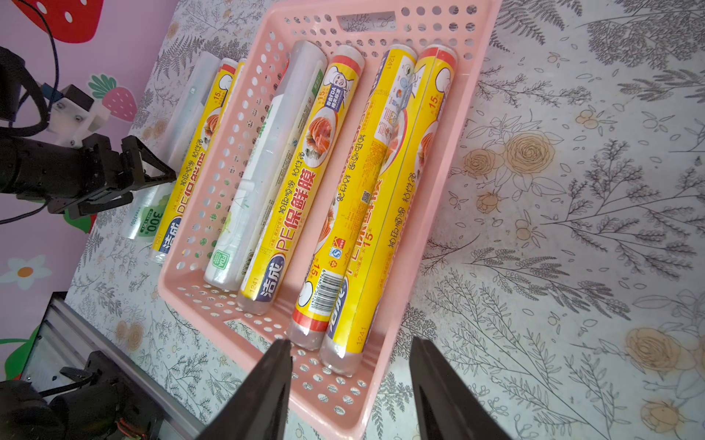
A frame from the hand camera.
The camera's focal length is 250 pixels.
1. Do I correct left or right to get aligned with the pink basket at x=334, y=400? Tell me briefly.
Left, I think.
2. how far do the fingers have to go forward to get to the pink basket
Answer in mm. Tell me briefly.
46 mm along the approach axis.
3. Find the gripper-frame vertical offset from the pointing axis to the pink basket. Answer in mm. Answer in a sentence.
Jog 113 mm down.
